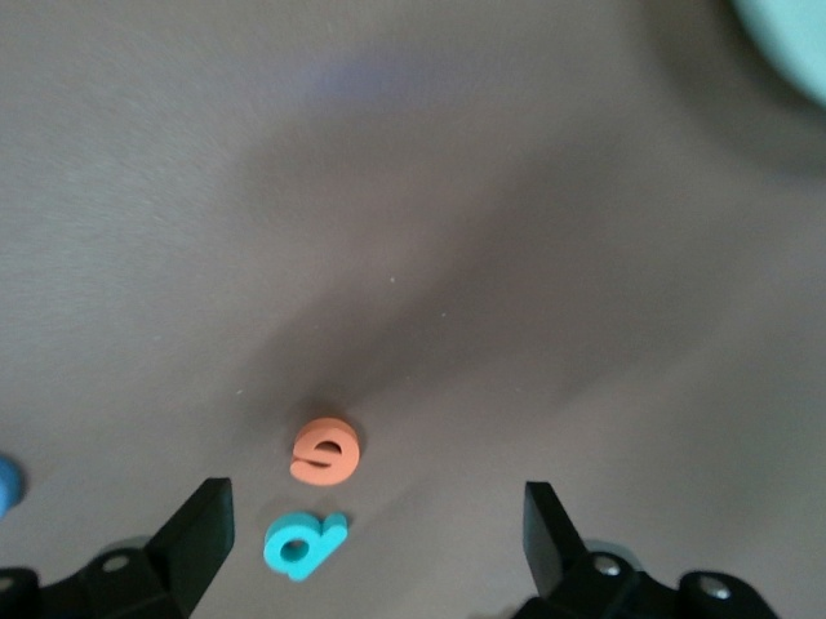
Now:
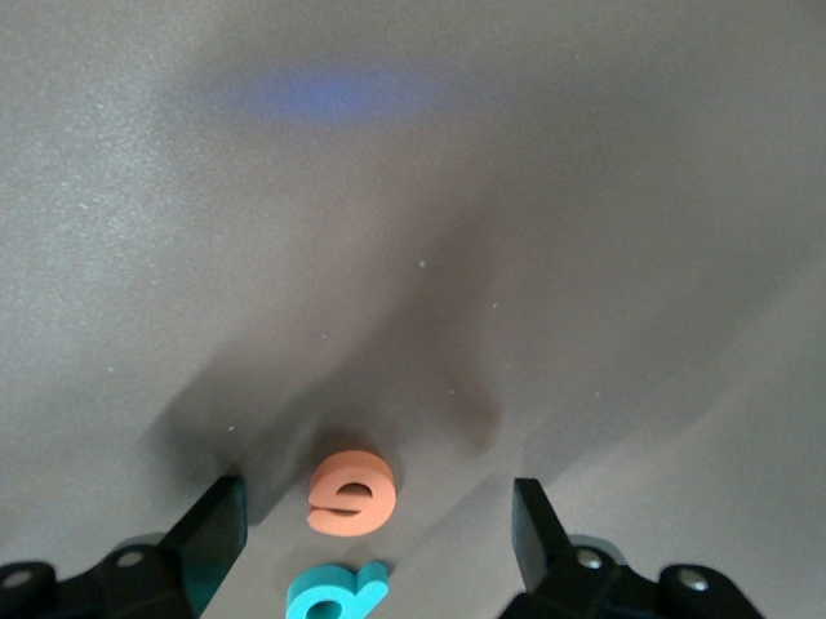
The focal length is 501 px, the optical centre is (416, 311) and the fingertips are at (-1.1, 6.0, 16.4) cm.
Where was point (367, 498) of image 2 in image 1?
[337, 455]
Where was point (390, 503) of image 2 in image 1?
[354, 461]
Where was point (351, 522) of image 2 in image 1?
[323, 474]
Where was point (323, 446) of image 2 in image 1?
[308, 410]
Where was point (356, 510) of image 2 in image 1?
[328, 463]
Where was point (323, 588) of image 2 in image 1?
[295, 528]
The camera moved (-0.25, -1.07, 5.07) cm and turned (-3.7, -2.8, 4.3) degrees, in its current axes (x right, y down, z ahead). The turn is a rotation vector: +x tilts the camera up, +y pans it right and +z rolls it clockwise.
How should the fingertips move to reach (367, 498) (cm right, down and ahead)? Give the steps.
Same point in image 1: (337, 455)
Lens distortion: small
Without the rotation = (337, 455) rotated by (3.7, 2.8, -4.3) degrees = (373, 424)
Disparity in y = 424 − 498 = -74 px
Pixels from centre = 424 − 311 = 113 px
Depth = (focal length × move down − pixels from centre × move ahead) / disparity = (501 × (-1.07) − 113 × 5.07) / (-74) = (-536.07 − 572.91) / (-74) = -1108.98 / (-74) = 15.0 cm
Right of the camera = (x − centre x) × depth / focal length = (367 − 416) × 15.0 / 501 = -1.5 cm
Down from the camera = (y − centre y) × depth / focal length = (498 − 311) × 15.0 / 501 = 5.6 cm
Offset = (right, down, depth) − fingertips = (-1.5, 5.6, 15.0) − (-1.1, 6.0, 16.4) = (-0.4, -0.4, -1.4) cm
Between the fingers? yes
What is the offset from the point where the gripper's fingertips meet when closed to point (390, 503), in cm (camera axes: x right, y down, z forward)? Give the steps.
Same point in image 1: (354, 461)
Lens distortion: small
Without the rotation = (354, 461) rotated by (3.7, 2.8, -4.3) degrees = (390, 429)
Disparity in y = 429 − 503 = -74 px
Pixels from centre = 429 − 311 = 118 px
Depth = (focal length × move down − pixels from centre × move ahead) / disparity = (501 × (-1.07) − 118 × 5.07) / (-74) = (-536.07 − 598.26) / (-74) = -1134.33 / (-74) = 15.3 cm
Right of the camera = (x − centre x) × depth / focal length = (390 − 416) × 15.3 / 501 = -0.8 cm
Down from the camera = (y − centre y) × depth / focal length = (503 − 311) × 15.3 / 501 = 5.9 cm
Offset = (right, down, depth) − fingertips = (-0.8, 5.9, 15.3) − (-1.1, 6.0, 16.4) = (0.3, -0.1, -1.1) cm
Between the fingers? yes
